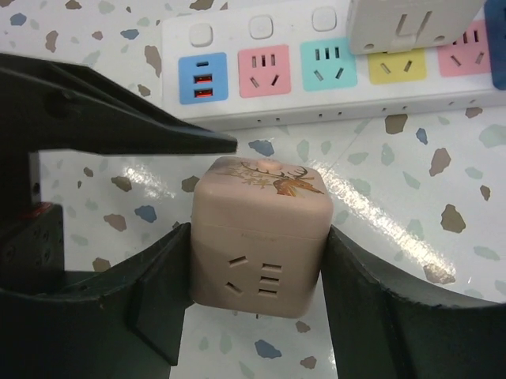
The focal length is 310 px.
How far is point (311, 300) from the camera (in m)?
0.14
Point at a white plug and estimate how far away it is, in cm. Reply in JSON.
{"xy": [411, 23], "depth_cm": 16.6}
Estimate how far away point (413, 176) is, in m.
0.21
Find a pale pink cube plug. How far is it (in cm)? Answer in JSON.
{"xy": [258, 237], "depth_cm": 12.1}
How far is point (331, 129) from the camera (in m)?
0.23
